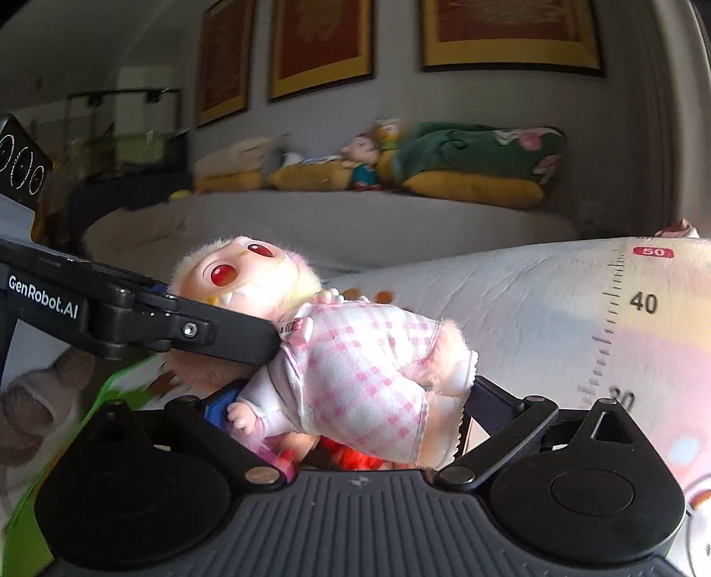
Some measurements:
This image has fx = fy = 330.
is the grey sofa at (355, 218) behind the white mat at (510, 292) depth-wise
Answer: Yes.
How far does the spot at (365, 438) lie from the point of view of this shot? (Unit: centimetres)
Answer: Roughly 10.4 cm from the viewpoint.
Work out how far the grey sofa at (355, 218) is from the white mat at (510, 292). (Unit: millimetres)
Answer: About 883 mm.
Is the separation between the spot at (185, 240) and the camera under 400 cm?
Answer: Yes.
